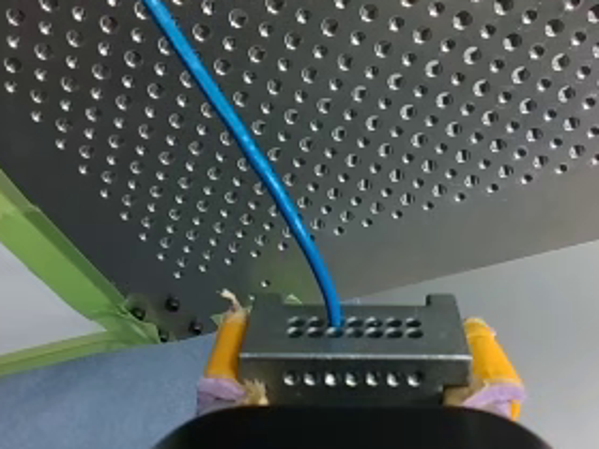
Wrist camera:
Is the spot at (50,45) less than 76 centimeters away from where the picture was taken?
Yes
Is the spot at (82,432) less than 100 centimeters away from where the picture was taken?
Yes
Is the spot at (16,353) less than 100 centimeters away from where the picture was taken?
Yes
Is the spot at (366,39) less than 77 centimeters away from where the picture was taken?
Yes
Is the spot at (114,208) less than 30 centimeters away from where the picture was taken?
No
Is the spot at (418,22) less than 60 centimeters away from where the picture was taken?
Yes
